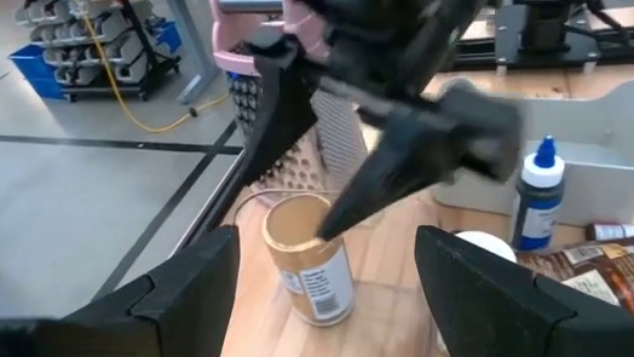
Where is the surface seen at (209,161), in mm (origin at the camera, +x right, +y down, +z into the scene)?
(-578, -91, 2076)

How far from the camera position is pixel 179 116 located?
251.0 centimetres

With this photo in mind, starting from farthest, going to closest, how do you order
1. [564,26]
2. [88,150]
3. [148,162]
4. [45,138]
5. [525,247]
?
[45,138]
[88,150]
[148,162]
[564,26]
[525,247]

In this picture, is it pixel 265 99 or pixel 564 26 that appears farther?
pixel 564 26

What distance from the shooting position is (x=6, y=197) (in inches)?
86.93

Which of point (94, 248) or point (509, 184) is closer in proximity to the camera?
point (509, 184)

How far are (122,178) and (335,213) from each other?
221.5 centimetres

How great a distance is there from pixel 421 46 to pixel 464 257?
0.494 feet

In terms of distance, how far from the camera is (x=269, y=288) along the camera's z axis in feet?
1.286

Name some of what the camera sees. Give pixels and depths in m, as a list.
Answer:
- tan-capped spice jar (310,260): 0.283 m

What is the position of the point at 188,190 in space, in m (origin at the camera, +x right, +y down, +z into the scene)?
(-0.646, 0.061, 1.922)

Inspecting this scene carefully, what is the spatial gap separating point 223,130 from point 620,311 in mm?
2318

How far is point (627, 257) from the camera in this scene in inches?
12.49

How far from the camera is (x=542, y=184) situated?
12.38 inches

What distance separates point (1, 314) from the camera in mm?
1548

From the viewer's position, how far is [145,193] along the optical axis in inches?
78.03

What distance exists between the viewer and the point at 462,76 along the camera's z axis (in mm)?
603

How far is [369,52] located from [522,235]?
24.3 centimetres
